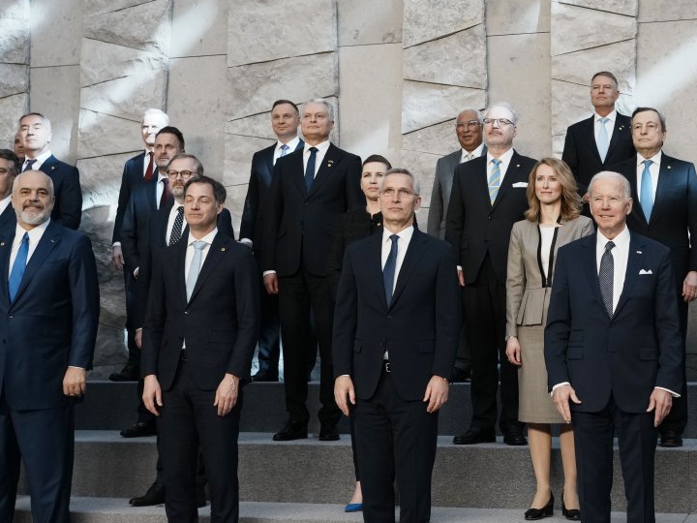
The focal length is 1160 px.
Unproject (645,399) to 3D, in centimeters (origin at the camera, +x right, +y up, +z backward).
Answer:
(104, -49, -399)

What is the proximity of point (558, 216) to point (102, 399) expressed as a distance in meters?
3.00

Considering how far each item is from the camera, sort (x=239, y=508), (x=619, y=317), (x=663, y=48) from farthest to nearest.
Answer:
(x=663, y=48) > (x=239, y=508) > (x=619, y=317)

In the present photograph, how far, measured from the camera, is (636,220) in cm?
505

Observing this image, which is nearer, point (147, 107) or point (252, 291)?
point (252, 291)

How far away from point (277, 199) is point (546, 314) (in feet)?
6.25

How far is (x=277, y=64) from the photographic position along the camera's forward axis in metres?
7.62

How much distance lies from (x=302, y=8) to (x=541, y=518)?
4195 millimetres

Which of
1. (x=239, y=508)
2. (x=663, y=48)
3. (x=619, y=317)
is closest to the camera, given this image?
(x=619, y=317)

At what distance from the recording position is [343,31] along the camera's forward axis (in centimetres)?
758

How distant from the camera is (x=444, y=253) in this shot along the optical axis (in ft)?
14.6

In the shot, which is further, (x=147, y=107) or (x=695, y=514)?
(x=147, y=107)

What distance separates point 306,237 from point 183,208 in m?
0.64

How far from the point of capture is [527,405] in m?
4.55

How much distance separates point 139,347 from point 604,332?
2.82 meters

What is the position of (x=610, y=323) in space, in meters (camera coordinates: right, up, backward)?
(0.94, -0.23, -4.09)

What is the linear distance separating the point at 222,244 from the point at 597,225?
5.01 feet

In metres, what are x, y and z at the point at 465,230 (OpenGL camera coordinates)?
(0.54, 0.14, -5.37)

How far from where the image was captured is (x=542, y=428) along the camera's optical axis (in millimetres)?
4594

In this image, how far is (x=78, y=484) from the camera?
5.76m

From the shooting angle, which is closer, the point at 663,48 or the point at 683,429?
the point at 683,429

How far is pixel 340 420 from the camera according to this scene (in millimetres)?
5749

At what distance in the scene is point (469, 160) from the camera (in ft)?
17.9
